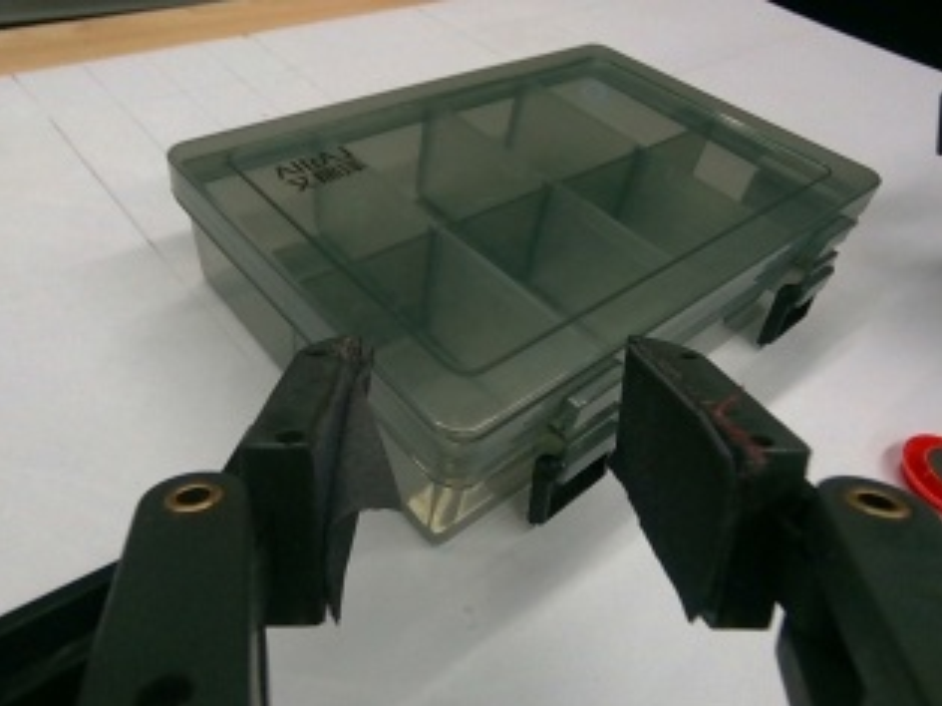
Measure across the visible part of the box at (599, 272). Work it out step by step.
Real size: about 20.0 cm
Edge pixels: (269, 353), (862, 209)
Size in pixels = sqrt((862 - 269)^2 + (353 - 209)^2) = 610 px
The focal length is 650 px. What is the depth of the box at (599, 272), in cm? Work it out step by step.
Depth = focal length * real size / size in pixels = 650 * 20.0 / 610 = 21.3 cm
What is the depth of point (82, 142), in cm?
27.2
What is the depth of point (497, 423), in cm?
13.3
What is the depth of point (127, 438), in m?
0.174
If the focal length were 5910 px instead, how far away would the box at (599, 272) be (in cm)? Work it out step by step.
Depth = focal length * real size / size in pixels = 5910 * 20.0 / 610 = 193.8 cm
